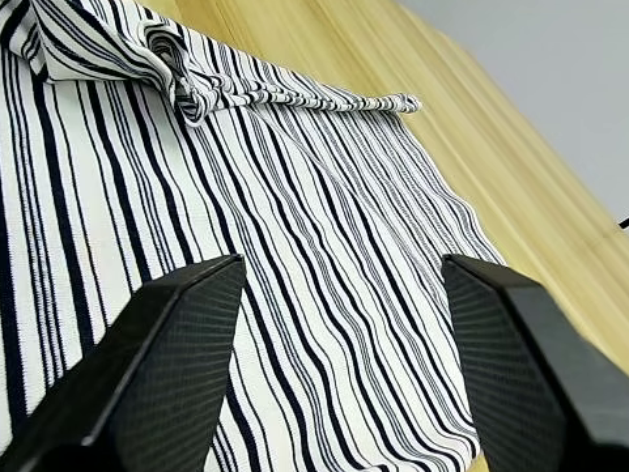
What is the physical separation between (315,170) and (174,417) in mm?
205

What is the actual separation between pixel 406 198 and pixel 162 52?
0.188 m

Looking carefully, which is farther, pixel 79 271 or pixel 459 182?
pixel 459 182

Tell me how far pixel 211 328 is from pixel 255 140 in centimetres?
17.6

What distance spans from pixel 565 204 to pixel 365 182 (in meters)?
0.403

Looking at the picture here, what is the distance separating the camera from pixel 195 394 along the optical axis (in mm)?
76

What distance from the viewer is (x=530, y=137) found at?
70.0 cm

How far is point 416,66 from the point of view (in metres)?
0.559

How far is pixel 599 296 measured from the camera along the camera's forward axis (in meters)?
0.406

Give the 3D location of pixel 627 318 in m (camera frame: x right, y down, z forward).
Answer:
(0.344, 0.091, 0.408)

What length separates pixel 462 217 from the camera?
33.5cm

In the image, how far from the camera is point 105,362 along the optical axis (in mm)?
61

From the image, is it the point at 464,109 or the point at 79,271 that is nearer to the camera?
the point at 79,271

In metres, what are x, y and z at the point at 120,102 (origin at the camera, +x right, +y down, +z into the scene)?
(-0.090, -0.062, 0.196)

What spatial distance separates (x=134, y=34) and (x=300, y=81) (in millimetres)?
130

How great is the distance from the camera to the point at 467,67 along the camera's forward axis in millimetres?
788

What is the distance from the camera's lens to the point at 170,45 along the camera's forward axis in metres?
0.222

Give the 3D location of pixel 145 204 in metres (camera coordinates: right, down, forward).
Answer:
(-0.068, -0.013, 0.168)

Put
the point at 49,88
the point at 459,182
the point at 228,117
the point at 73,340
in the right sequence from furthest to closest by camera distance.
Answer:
the point at 459,182 > the point at 228,117 > the point at 49,88 > the point at 73,340

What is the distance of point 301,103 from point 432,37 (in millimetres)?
613

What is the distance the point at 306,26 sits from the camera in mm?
422

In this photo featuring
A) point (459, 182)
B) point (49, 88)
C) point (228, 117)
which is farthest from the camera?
point (459, 182)

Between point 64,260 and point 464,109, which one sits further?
point 464,109
